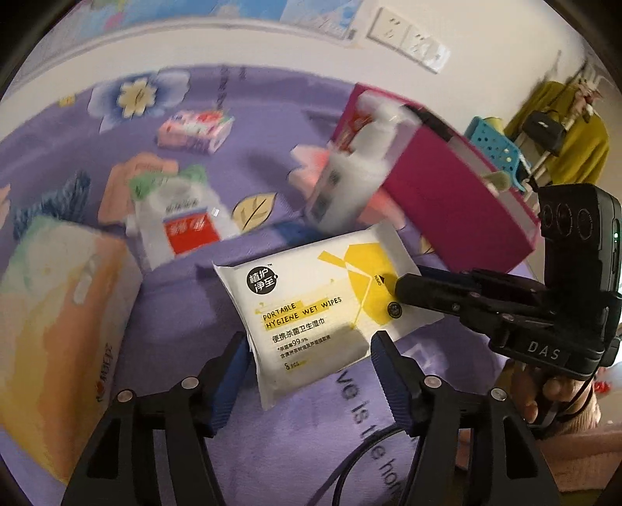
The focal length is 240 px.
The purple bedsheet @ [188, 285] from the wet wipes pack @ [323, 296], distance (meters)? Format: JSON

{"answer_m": 0.086}

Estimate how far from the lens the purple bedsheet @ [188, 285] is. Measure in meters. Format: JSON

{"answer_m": 0.140}

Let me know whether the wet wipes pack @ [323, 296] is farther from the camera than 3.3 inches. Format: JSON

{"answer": true}

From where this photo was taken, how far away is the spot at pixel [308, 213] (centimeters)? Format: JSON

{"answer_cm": 19.8}

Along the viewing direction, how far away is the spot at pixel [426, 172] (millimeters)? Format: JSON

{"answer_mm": 218}

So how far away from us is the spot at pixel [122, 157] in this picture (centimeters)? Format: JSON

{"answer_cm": 17.6}

